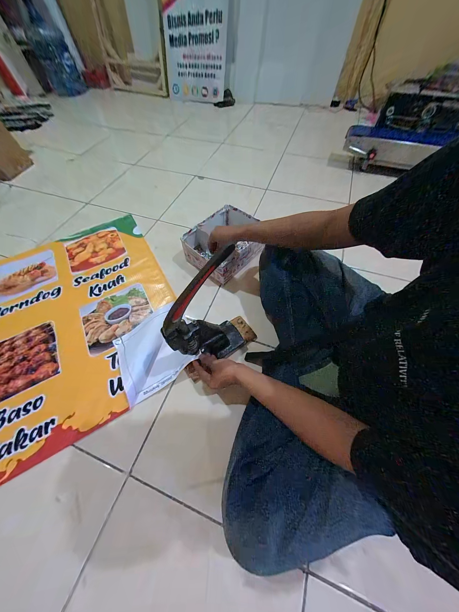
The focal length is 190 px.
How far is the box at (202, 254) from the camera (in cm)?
72.7
